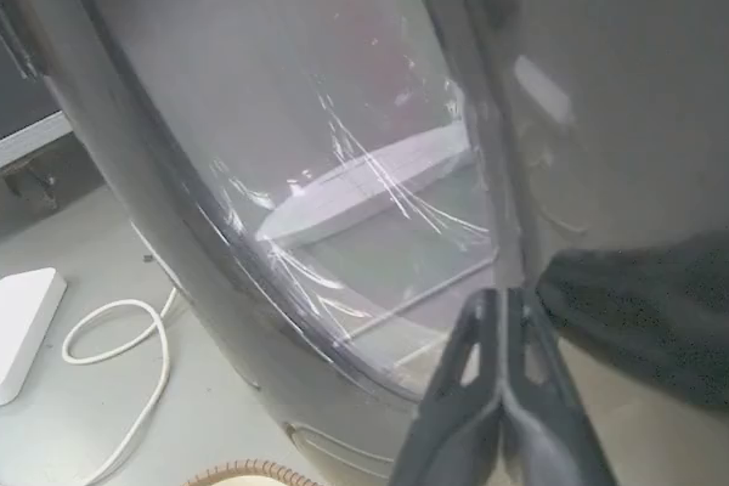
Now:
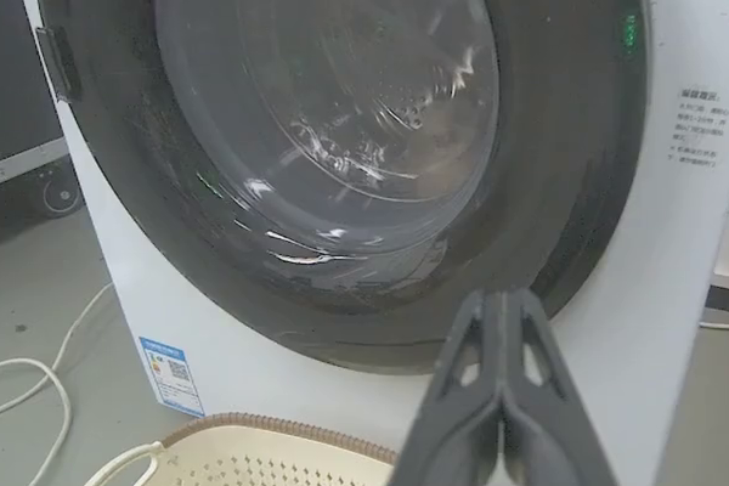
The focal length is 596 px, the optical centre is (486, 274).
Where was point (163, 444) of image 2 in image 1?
out of view
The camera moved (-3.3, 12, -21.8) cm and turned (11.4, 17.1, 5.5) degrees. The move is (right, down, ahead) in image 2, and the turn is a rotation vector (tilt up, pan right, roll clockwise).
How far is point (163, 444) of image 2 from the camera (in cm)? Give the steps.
Match in image 1: out of view, so can't triangulate
Depth by eye ≈ 55.3 cm
